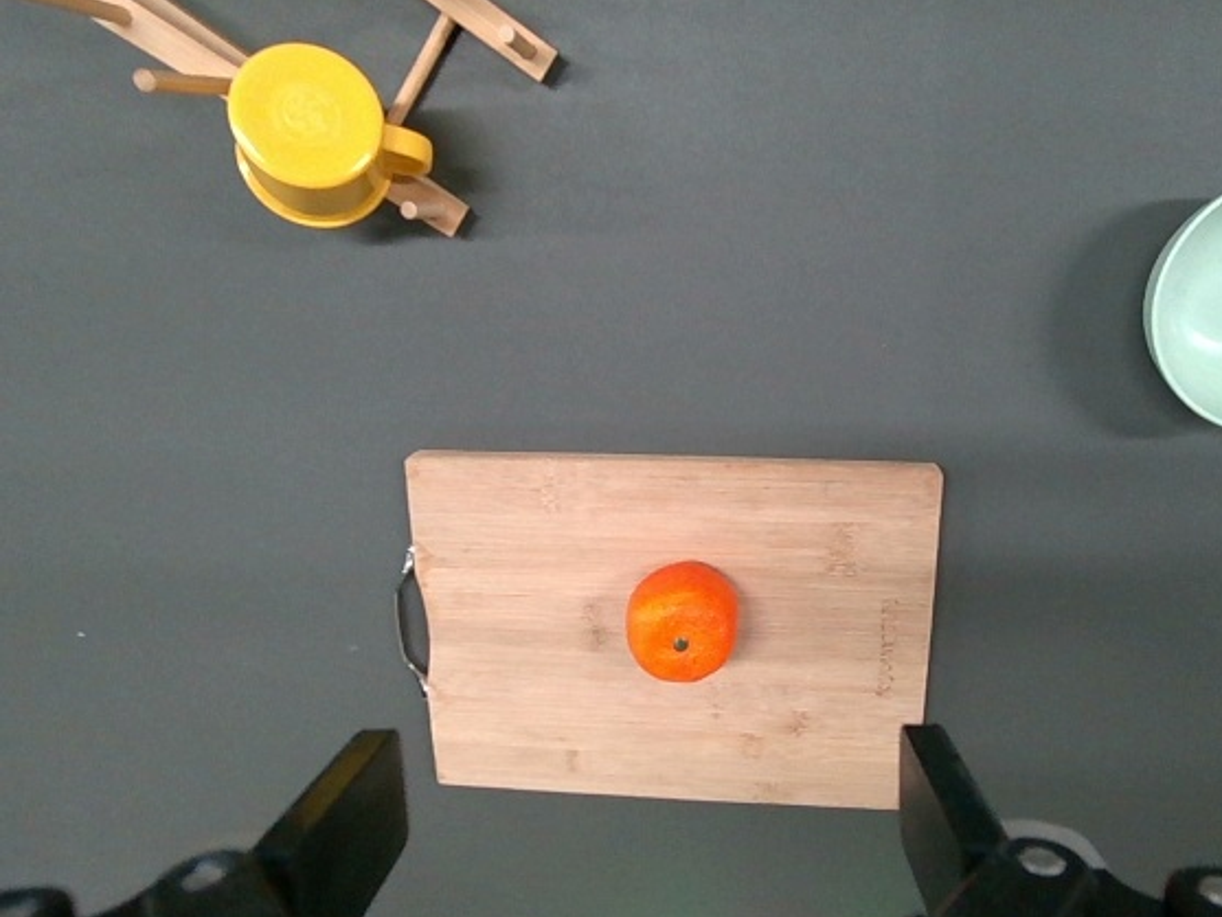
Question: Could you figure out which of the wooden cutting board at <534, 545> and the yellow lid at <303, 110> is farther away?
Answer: The wooden cutting board is deeper.

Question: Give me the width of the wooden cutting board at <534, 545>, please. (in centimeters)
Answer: Close to 32.4 cm.

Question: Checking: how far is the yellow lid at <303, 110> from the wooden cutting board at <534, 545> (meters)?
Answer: I'd say 0.272 m.

